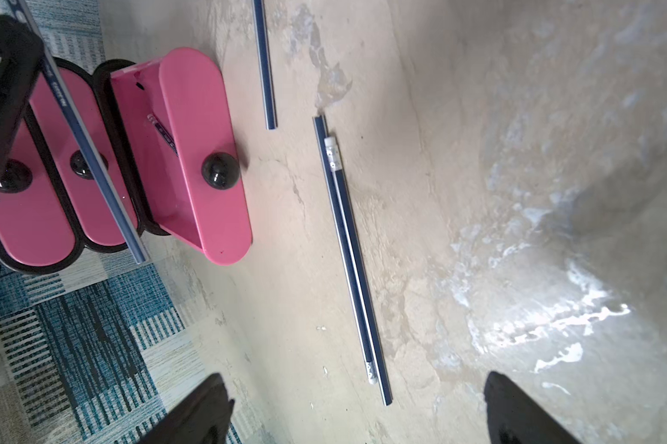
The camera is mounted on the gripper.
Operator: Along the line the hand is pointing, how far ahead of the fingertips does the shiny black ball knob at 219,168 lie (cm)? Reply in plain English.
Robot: The forward distance from the fingertips along the approach axis to the shiny black ball knob at 219,168 is 17.8 cm.
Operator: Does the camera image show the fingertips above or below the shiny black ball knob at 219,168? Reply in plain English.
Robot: In the camera image, the fingertips are below the shiny black ball knob at 219,168.
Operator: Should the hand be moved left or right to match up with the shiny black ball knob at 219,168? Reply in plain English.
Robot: To center on the shiny black ball knob at 219,168, the arm must translate left.
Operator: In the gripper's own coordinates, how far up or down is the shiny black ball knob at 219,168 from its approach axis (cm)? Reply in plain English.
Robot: The up/down move of the end effector in its own frame that lines it up with the shiny black ball knob at 219,168 is 2.1 cm up.
